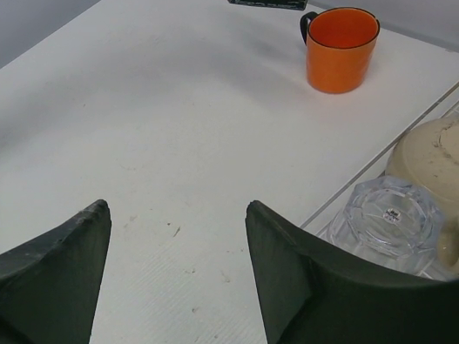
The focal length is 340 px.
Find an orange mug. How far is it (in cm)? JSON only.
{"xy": [340, 36], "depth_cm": 49.0}
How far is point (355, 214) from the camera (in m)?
0.266
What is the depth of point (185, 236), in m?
0.429
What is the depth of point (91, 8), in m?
0.820
